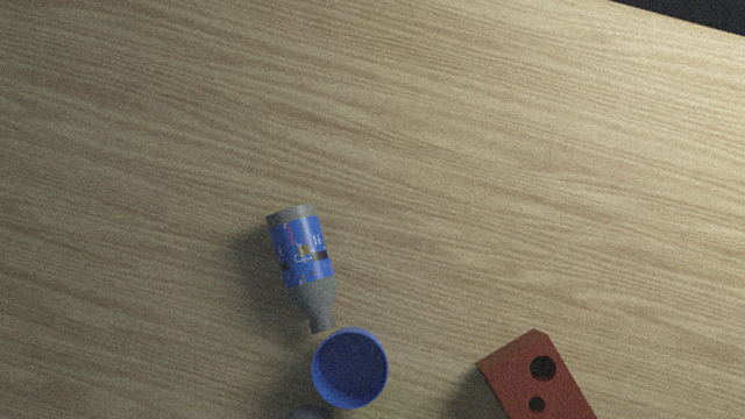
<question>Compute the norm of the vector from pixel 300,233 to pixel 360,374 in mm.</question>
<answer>187</answer>
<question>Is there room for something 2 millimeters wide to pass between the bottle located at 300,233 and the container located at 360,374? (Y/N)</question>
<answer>Y</answer>
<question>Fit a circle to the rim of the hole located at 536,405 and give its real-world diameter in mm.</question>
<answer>19</answer>
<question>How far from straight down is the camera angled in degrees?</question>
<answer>4</answer>
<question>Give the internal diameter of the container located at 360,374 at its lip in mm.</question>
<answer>81</answer>
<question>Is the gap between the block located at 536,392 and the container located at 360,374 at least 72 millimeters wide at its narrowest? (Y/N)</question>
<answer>Y</answer>
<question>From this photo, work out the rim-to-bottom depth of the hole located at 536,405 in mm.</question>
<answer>32</answer>
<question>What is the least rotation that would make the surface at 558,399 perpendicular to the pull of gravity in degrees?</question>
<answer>0</answer>
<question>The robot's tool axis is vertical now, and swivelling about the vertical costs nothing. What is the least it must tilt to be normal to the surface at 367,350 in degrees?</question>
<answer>0</answer>
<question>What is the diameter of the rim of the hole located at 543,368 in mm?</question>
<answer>30</answer>
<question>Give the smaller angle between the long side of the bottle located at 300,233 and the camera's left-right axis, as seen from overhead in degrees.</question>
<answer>74</answer>
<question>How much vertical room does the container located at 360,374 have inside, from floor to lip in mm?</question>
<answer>63</answer>
